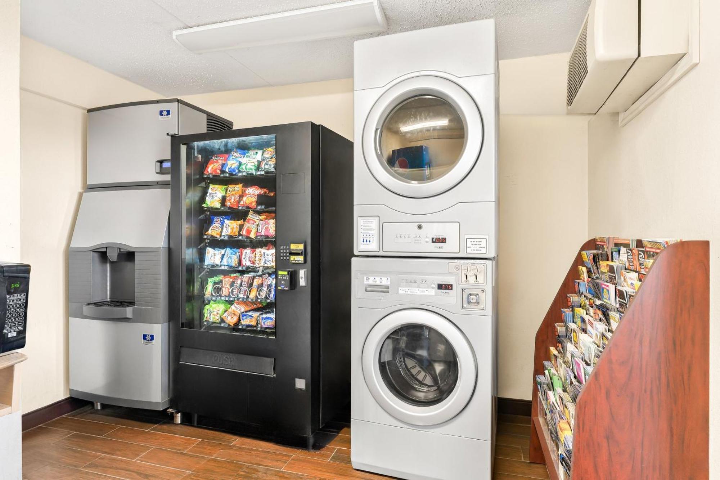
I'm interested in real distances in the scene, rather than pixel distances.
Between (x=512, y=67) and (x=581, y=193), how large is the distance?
97 cm

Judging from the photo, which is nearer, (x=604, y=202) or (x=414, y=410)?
(x=414, y=410)

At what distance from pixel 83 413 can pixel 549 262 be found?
3329mm

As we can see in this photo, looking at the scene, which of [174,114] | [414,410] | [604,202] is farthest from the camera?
[174,114]

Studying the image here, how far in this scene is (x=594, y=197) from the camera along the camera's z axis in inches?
99.4

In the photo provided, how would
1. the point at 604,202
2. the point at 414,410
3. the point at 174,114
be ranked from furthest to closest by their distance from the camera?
the point at 174,114 → the point at 604,202 → the point at 414,410

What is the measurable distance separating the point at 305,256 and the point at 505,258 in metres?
1.41

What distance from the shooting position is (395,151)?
2062 mm

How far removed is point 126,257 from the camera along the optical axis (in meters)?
2.88

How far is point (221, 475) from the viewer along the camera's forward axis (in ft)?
6.82

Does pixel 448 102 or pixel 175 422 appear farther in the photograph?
pixel 175 422

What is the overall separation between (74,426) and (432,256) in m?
2.51

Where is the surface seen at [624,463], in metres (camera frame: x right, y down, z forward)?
(0.79, 0.67, 1.24)

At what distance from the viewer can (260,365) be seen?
240 cm

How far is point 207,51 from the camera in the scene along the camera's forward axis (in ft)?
8.77

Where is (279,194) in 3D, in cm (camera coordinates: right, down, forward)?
(-45, -26, 235)

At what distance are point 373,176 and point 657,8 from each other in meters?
1.24

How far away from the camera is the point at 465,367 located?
1871mm

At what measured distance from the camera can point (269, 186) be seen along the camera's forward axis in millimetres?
2604

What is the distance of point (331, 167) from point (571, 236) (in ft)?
5.35

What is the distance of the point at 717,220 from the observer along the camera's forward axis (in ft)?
4.03

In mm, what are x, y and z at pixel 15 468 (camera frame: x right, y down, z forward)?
(-1483, 983, 1782)

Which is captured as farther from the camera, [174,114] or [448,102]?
[174,114]
